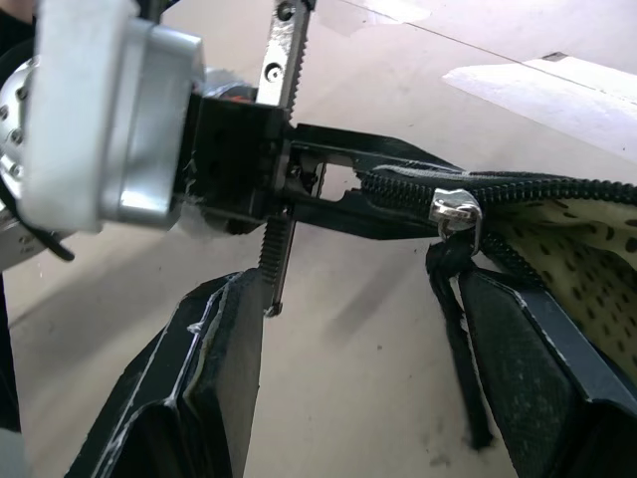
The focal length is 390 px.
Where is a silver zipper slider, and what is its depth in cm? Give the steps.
Pixel: (456, 211)
Opposite edges: (429, 217), (481, 224)
Apparent size = sqrt((481 - 429)**2 + (224 - 217)**2) = 52 px
True size ~ 1.2 cm
Distance = focal length * true size / apparent size = 390 * 1.2 / 52 = 9.0 cm
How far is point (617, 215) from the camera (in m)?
0.081
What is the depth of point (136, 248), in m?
0.271
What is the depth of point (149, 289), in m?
0.247
